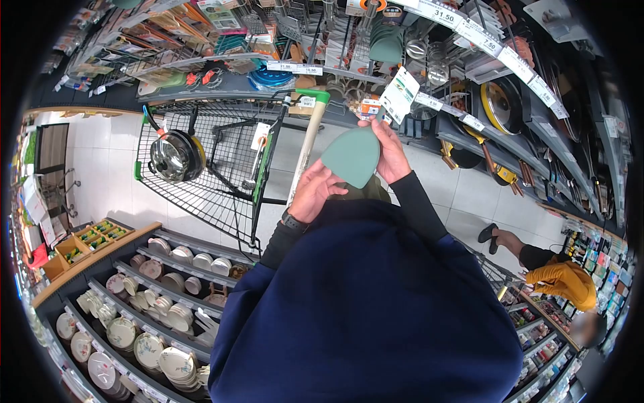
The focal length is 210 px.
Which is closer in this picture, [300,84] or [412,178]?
[412,178]

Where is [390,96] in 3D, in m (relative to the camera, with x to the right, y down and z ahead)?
(0.142, -0.255, 0.402)

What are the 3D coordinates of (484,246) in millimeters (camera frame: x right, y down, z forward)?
(1776, 414, 1819)

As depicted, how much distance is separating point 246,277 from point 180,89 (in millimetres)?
1260

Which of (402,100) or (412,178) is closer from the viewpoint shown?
(412,178)

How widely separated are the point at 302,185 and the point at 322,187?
0.05m

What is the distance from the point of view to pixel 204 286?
1.22 metres

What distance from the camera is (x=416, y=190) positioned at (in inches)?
14.75

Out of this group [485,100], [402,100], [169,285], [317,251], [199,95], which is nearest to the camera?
[317,251]

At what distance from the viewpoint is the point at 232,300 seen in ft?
1.15

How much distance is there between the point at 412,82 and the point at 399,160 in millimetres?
269

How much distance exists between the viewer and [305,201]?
38.1 cm

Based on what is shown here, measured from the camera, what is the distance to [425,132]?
4.333 ft

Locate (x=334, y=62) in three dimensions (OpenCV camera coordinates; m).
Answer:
(0.027, -0.540, 0.618)

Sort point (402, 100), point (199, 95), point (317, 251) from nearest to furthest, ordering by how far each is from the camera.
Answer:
point (317, 251)
point (402, 100)
point (199, 95)

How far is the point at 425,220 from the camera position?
0.37 meters

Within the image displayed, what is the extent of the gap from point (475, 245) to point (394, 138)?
81.16 inches

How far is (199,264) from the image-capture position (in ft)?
4.87

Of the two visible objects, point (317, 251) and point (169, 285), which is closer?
point (317, 251)

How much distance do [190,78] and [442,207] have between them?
7.075 feet

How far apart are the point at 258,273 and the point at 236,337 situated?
185 millimetres

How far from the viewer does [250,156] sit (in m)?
1.02

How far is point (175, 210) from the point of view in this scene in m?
1.58
